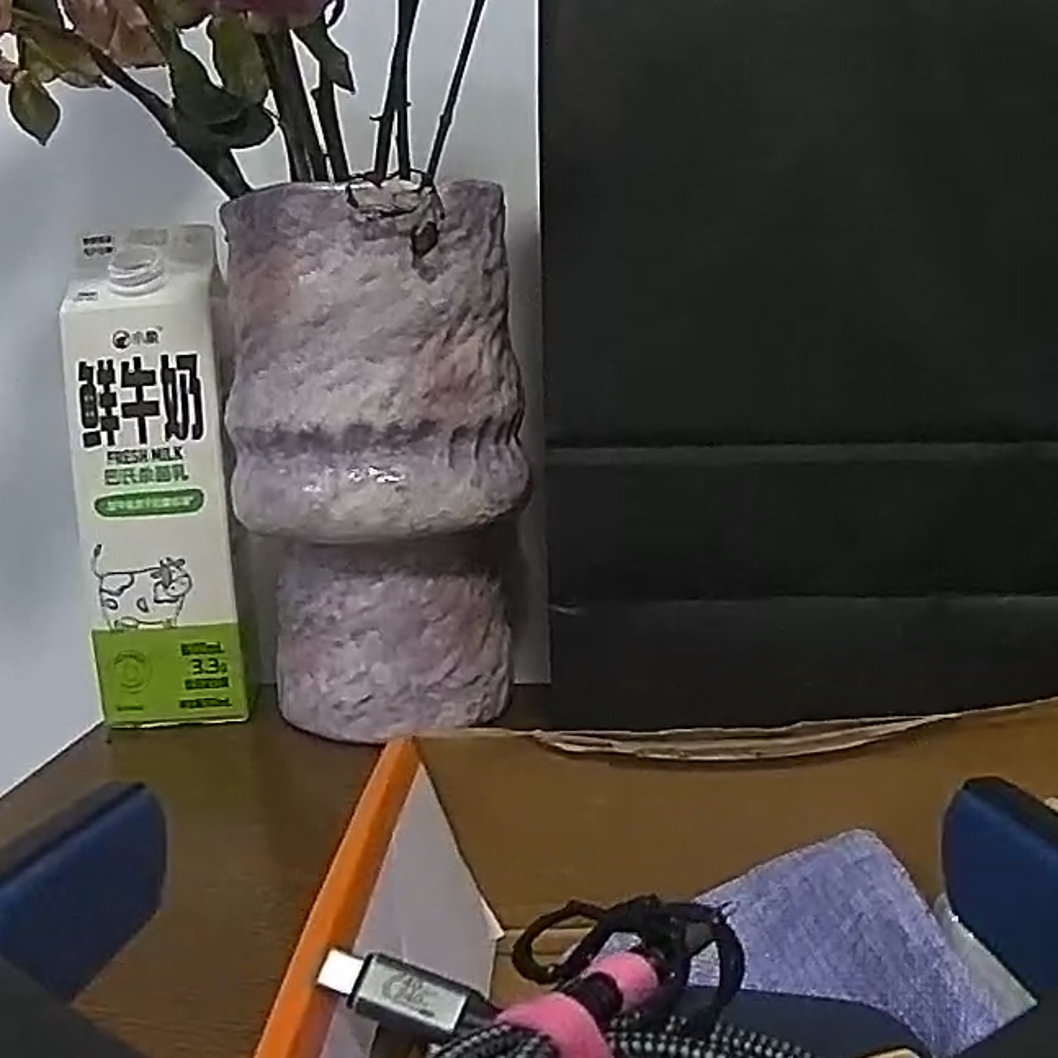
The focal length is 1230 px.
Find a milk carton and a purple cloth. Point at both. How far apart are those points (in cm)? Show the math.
Milk carton: at (143, 378), depth ≈ 53.2 cm
Purple cloth: at (833, 918), depth ≈ 29.6 cm
Gap across the image ≈ 30.4 cm
Depth gap = 53.2 - 29.6 = 23.6 cm
Straight-line distance = sqrt(gap across the image^2 + depth gap^2) = sqrt(30.4^2 + 23.6^2) = 38.5 cm
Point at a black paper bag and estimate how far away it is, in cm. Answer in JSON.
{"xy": [842, 216], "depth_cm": 47.2}
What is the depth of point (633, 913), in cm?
21.0
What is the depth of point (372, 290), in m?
0.485
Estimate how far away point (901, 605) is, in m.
0.482
